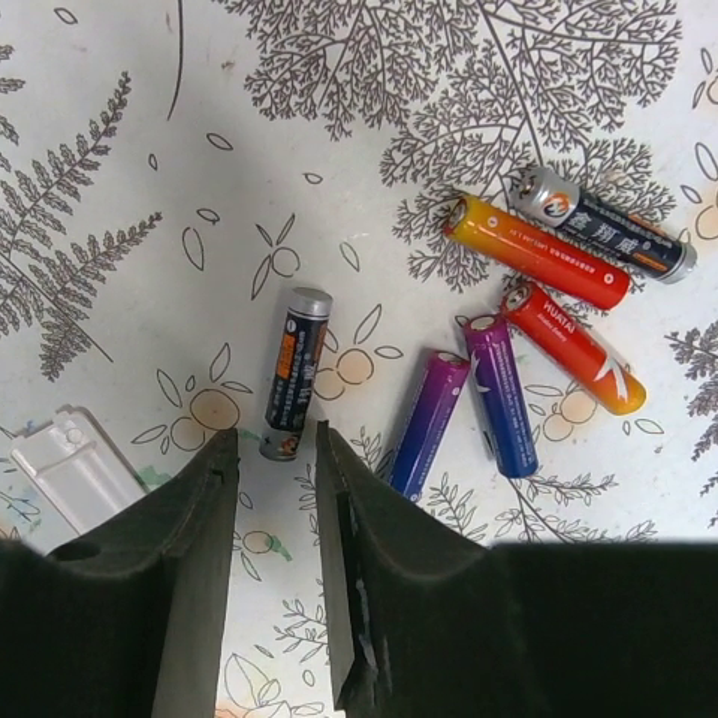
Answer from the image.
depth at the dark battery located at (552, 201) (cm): 12.2
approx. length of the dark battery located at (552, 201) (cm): 4.4
